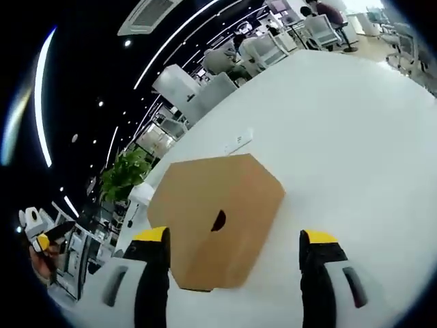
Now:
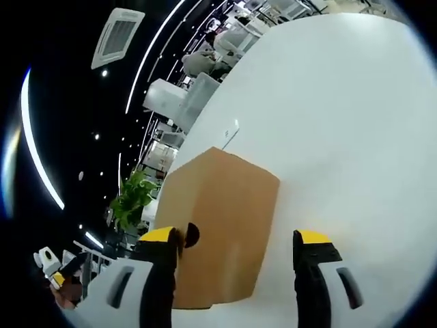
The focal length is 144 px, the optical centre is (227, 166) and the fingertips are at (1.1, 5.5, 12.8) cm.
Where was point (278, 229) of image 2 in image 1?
[277, 232]
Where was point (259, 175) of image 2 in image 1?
[273, 184]
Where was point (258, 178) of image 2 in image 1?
[271, 186]
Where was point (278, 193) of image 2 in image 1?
[282, 202]
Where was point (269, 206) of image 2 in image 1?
[274, 211]
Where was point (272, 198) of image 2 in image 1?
[277, 205]
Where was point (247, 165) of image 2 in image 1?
[266, 174]
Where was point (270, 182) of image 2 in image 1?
[278, 192]
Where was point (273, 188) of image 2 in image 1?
[279, 196]
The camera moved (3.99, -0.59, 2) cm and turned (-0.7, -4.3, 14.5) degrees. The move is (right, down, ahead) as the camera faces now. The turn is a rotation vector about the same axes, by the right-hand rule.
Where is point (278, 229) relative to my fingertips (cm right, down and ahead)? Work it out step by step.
In image 1: (277, 232)
Lens distortion: too large to triangulate
Estimated depth ≈ 13.5 cm
Right of the camera ≈ 5.5 cm
Down from the camera ≈ 6.7 cm
Offset = (right, down, depth) - fingertips = (5.5, 6.7, 13.5) - (1.1, 5.5, 12.8) = (4.4, 1.2, 0.7) cm
Between the fingers? maybe
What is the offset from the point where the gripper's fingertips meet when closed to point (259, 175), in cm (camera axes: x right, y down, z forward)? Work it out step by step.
In image 1: (273, 184)
Lens distortion: too large to triangulate
Estimated depth ≈ 14.2 cm
Right of the camera = (x - centre x) × depth / focal length = (259 - 227) × 14.2 / 144 = 3.2 cm
Down from the camera = (y - centre y) × depth / focal length = (175 - 166) × 14.2 / 144 = 0.9 cm
Offset = (right, down, depth) - fingertips = (3.2, 0.9, 14.2) - (1.1, 5.5, 12.8) = (2.1, -4.6, 1.4) cm
Between the fingers? no
